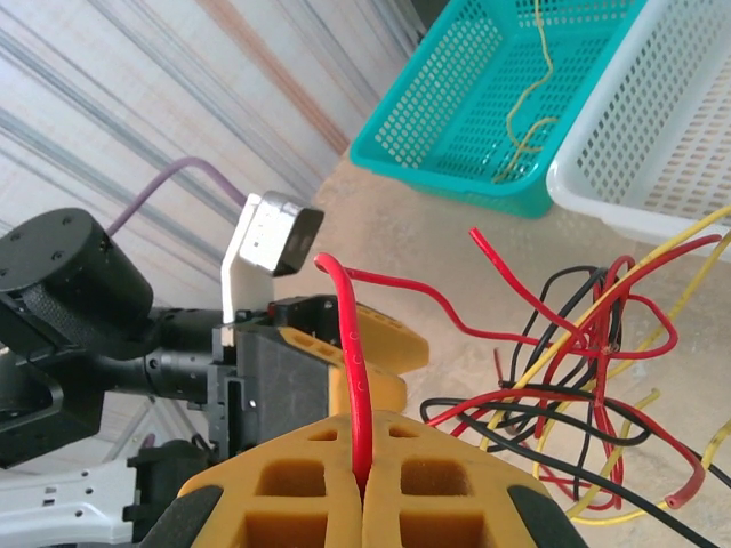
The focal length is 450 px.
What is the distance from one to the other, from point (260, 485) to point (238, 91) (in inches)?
28.30

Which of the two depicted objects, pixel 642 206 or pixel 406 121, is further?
pixel 406 121

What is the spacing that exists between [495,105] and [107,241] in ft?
1.75

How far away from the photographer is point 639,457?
341mm

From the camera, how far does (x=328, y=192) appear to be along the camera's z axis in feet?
2.42

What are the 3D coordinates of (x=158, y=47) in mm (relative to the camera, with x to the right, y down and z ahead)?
(-278, -304, 605)

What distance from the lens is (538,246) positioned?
476 millimetres

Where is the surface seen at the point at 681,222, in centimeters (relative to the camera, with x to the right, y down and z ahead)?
(21.6, -3.3, 30.2)

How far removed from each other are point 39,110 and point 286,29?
0.37m

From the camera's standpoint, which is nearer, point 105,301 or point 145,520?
point 105,301

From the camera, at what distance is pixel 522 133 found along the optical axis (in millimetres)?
557

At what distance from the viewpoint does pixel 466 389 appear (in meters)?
0.45

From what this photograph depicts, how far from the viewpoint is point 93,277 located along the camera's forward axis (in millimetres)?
216

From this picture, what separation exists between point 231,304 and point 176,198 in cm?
50.5

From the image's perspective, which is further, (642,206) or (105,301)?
(642,206)

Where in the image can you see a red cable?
[355,343]

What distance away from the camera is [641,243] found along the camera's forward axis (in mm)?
417

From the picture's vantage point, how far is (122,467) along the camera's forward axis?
0.42 metres
